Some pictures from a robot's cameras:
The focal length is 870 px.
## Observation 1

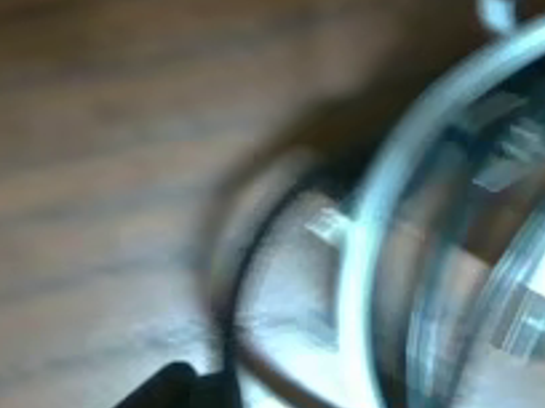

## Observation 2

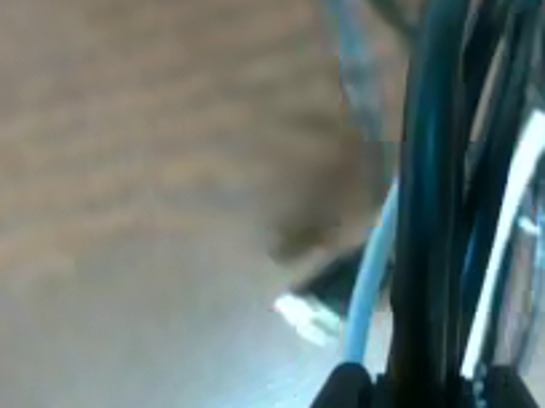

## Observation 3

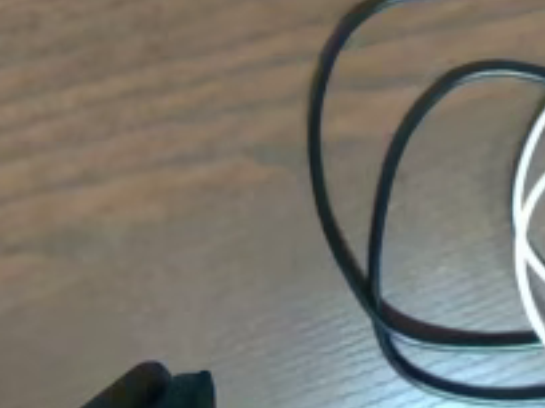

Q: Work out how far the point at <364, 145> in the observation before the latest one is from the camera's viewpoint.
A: 11.9 inches.
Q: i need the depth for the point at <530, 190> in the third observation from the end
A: 6.4 inches.
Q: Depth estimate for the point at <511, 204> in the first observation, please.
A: 6.4 inches.
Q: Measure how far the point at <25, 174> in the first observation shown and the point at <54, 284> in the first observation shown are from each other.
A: 0.8 inches.
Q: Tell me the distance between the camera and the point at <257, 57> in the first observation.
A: 5.9 inches.
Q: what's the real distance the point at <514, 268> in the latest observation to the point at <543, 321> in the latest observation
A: 0.9 inches.
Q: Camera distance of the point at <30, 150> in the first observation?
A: 5.9 inches.
